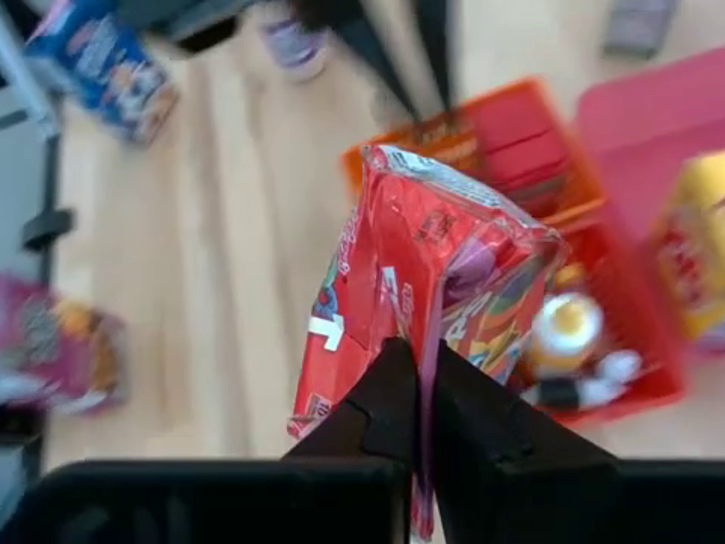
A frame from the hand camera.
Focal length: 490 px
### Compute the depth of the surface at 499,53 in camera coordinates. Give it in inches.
16.8 inches.

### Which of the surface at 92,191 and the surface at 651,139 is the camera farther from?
The surface at 92,191.

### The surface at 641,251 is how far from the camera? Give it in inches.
11.9 inches.

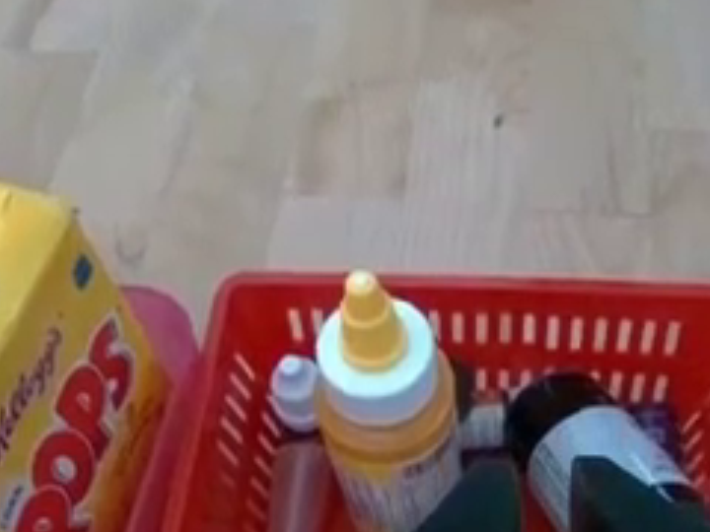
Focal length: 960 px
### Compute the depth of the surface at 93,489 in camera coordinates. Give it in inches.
9.1 inches.

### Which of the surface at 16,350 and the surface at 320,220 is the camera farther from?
The surface at 320,220.

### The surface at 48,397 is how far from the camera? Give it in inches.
8.5 inches.

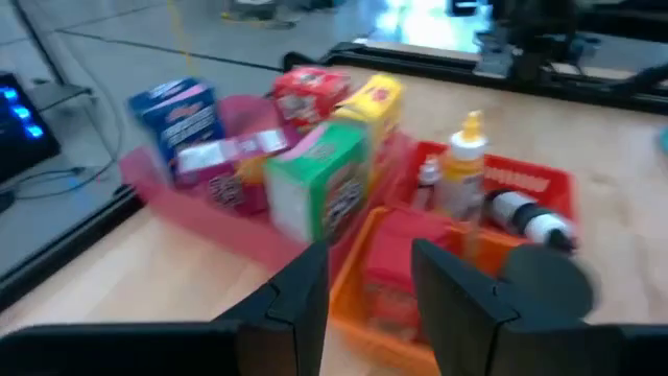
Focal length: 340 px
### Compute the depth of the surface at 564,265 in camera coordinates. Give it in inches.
6.8 inches.

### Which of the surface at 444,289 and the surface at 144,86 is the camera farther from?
The surface at 144,86.

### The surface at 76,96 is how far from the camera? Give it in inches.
92.4 inches.

